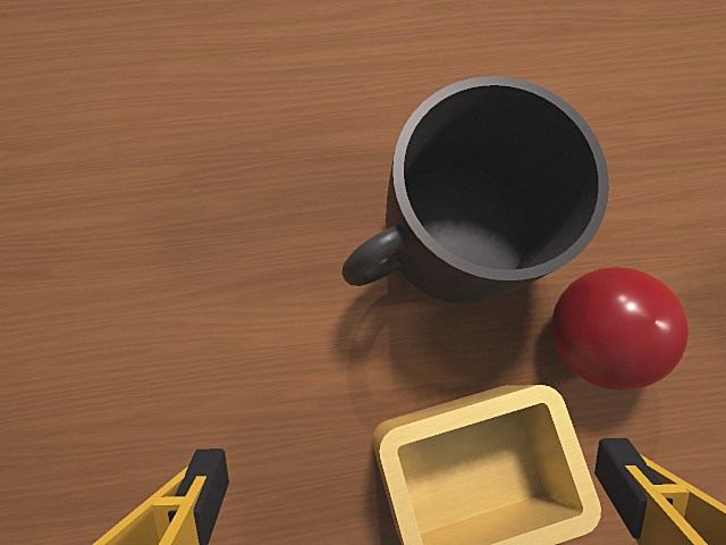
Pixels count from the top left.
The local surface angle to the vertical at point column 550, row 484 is 0 degrees.
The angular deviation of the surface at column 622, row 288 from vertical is 54 degrees.
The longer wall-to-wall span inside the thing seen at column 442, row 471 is 6 cm.
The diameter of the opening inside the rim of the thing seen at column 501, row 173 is 8 cm.
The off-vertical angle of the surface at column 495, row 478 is 90 degrees.
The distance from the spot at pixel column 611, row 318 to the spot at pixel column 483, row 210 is 9 cm.
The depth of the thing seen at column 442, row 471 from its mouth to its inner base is 4 cm.
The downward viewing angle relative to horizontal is 77 degrees.
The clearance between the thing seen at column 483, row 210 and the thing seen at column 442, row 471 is 4 cm.
